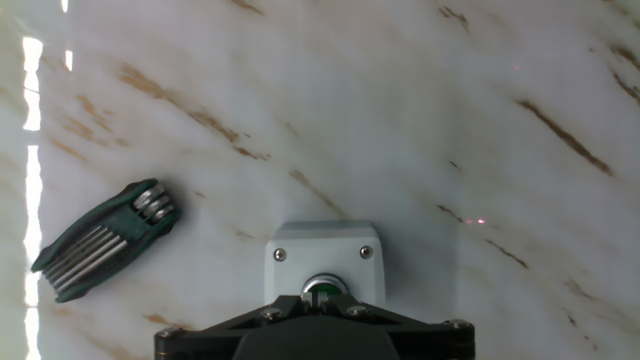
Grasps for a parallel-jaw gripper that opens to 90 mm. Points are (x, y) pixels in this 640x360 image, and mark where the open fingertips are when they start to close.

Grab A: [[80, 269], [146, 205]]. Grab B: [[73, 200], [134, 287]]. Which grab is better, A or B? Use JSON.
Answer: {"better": "B", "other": "too_narrow"}

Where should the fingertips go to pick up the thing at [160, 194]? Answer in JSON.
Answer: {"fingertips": [[84, 200], [142, 274]]}

